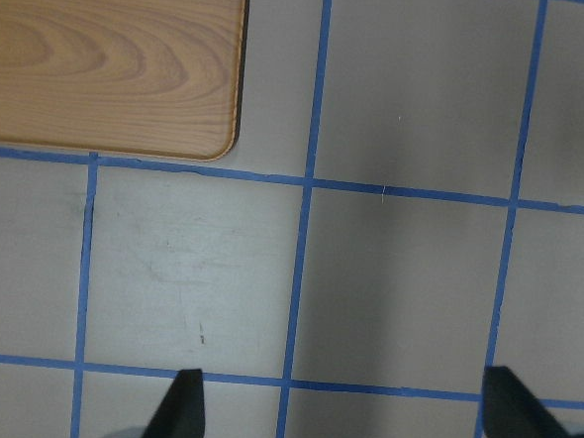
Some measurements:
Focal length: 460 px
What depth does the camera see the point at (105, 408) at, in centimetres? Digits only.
54.8
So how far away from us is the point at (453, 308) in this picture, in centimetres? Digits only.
54.0
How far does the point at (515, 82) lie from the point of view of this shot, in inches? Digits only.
20.2
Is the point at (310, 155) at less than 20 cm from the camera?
No.
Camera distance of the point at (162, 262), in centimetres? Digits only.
53.1
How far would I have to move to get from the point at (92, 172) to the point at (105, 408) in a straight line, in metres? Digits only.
0.276
